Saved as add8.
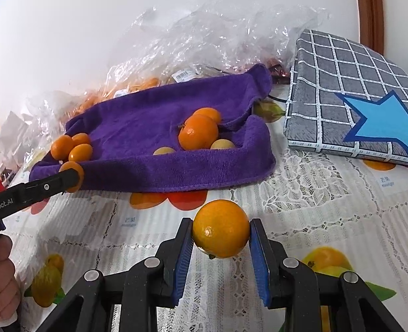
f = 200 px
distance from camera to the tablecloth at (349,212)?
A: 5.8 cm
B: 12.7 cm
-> B
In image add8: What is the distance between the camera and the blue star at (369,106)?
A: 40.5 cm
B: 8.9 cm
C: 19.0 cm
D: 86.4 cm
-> C
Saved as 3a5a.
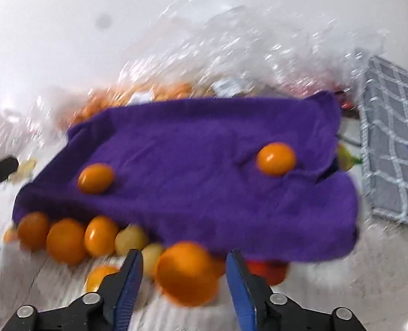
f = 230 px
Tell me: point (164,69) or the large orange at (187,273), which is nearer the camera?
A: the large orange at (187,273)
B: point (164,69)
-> A
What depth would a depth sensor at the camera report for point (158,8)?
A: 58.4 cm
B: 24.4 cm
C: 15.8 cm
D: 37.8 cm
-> D
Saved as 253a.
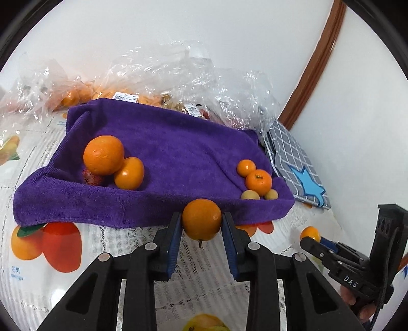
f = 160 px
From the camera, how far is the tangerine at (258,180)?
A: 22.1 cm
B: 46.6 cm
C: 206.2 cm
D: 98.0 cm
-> A
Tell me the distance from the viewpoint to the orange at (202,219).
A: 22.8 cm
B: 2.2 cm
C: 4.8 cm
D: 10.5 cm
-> D
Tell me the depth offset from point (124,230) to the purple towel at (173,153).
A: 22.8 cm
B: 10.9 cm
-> B
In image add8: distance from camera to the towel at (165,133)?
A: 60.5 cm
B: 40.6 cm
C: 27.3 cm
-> C
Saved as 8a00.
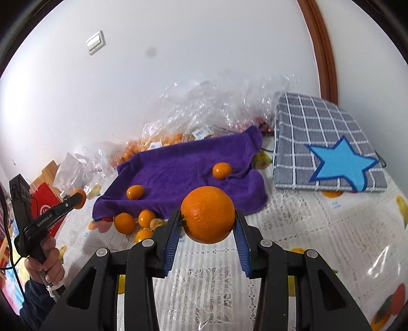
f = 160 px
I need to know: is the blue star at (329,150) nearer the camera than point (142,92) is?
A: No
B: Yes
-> B
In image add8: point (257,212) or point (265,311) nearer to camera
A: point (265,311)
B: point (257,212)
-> A
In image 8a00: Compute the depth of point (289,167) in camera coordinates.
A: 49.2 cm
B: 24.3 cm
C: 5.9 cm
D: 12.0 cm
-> B
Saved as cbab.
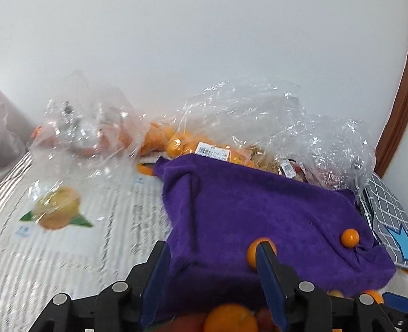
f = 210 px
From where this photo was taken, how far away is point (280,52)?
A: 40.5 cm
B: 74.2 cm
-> A
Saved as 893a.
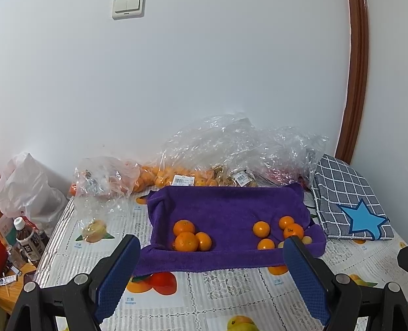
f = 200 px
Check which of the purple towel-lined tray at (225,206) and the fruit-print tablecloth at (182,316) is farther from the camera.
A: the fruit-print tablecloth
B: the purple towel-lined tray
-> B
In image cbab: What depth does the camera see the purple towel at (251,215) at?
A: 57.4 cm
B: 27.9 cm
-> B
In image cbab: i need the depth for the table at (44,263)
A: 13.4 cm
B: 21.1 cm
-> A
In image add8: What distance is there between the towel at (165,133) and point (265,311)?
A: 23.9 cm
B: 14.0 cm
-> A
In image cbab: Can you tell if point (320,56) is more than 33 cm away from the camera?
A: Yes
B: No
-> A
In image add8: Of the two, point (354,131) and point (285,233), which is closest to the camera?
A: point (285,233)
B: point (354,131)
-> A
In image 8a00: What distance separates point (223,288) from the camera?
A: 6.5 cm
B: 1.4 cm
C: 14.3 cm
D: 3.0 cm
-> C
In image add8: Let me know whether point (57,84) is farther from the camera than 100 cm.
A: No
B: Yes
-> A
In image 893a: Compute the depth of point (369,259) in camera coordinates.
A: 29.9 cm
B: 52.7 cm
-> A
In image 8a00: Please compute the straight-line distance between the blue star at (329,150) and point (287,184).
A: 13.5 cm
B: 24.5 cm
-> A
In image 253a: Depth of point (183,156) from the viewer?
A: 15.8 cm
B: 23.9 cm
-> B
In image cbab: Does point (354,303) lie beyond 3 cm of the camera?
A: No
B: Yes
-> B
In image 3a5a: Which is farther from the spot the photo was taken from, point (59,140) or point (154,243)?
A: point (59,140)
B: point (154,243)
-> A
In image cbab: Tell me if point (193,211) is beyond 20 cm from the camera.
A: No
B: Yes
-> B
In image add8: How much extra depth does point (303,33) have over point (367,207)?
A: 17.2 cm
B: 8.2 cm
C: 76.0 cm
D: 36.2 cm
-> A
